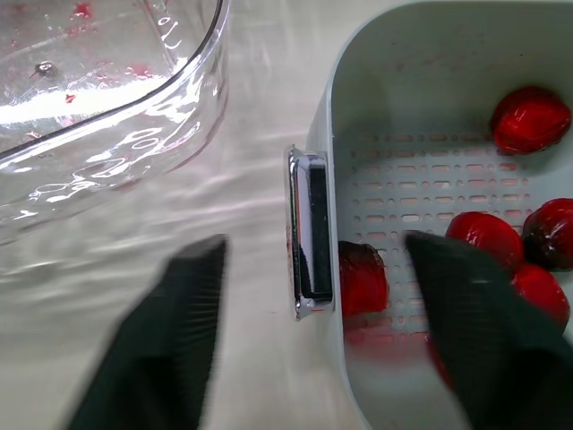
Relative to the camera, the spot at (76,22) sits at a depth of 0.154 m.
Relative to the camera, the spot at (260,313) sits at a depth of 0.142 m.
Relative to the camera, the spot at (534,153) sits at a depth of 0.162 m.
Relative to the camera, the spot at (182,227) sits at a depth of 0.146 m.
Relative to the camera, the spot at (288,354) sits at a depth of 0.140 m.
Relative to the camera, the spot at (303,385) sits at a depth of 0.139 m.
